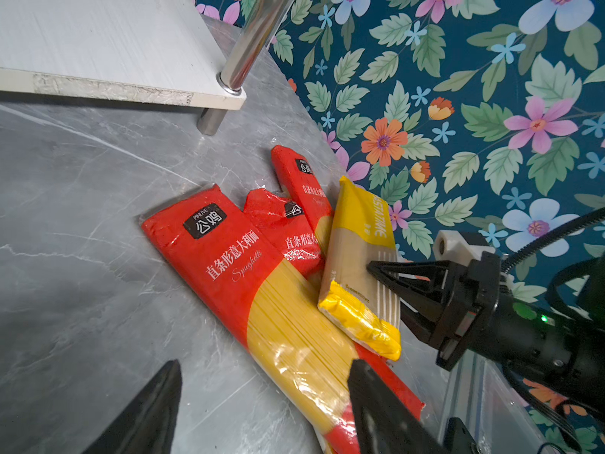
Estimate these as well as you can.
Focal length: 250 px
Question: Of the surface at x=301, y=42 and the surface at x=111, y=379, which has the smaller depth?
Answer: The surface at x=111, y=379.

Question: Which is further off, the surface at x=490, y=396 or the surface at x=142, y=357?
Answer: The surface at x=490, y=396.

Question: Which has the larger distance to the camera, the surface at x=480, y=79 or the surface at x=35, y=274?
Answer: The surface at x=480, y=79.

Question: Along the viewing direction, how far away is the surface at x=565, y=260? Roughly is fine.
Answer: Approx. 454 mm.

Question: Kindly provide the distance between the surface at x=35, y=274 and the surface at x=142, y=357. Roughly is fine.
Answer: Approx. 88 mm.

